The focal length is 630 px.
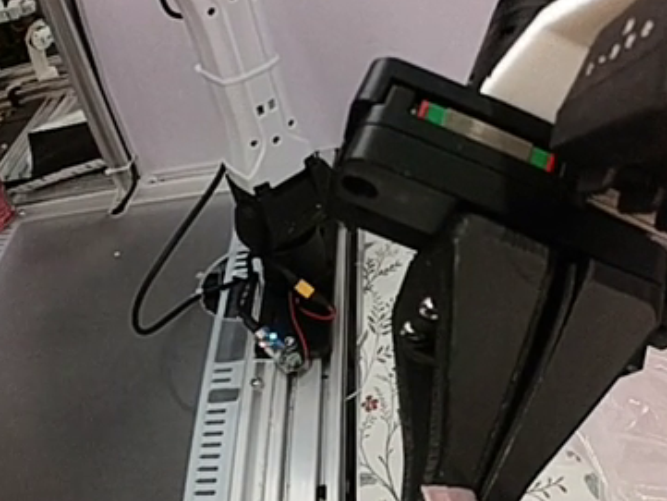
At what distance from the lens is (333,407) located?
1.693ft

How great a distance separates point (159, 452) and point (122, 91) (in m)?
0.438

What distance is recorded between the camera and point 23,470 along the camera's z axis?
1.708 feet

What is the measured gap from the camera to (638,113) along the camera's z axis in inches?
2.39

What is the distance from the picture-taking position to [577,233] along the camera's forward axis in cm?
11.5

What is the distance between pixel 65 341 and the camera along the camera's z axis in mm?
631

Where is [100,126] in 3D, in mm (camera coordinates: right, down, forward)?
(-297, -155, 754)

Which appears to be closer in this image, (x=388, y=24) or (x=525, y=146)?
(x=525, y=146)

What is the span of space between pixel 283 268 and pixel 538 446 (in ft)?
1.541

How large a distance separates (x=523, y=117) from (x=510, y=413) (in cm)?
5.8

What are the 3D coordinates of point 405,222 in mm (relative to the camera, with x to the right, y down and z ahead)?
(15, -6, 127)

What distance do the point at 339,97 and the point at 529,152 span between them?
632mm

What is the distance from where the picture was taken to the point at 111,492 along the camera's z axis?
0.490 metres

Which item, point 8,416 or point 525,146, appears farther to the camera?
point 8,416

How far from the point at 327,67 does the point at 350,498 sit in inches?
18.45

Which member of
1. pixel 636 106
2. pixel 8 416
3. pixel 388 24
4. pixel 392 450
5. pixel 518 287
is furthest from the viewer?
pixel 388 24

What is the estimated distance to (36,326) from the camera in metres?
0.655

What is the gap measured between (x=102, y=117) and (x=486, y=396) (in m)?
0.736

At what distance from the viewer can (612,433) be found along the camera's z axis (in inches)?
17.41

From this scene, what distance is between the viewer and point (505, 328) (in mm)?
112

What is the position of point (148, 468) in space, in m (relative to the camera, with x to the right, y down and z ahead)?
(-0.161, 0.183, 0.502)

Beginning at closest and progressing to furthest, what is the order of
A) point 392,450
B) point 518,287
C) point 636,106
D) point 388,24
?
1. point 636,106
2. point 518,287
3. point 392,450
4. point 388,24
